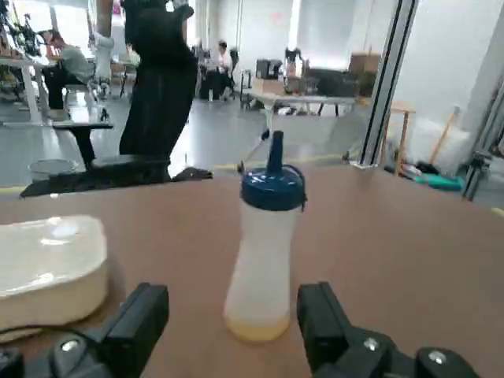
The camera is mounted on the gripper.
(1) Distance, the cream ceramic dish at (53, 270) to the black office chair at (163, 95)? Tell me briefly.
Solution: 100.0 centimeters
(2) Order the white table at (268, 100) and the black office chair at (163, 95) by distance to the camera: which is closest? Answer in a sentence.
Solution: It looks like the black office chair is nearer.
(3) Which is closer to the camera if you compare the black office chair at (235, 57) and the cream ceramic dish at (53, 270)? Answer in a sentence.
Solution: The cream ceramic dish sits closer.
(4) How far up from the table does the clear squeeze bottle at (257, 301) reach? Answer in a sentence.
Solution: It's 17.9 centimeters tall.
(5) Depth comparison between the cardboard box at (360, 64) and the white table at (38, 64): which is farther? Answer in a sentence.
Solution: The white table is the more distant one.
